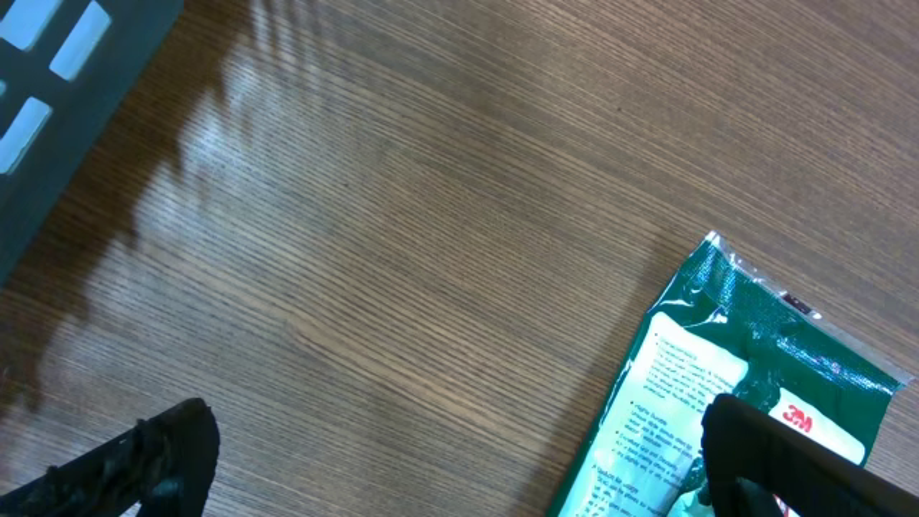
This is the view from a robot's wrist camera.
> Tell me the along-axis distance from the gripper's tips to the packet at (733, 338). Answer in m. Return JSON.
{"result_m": 0.114}
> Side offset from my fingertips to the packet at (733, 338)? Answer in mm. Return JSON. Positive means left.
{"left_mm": -132}
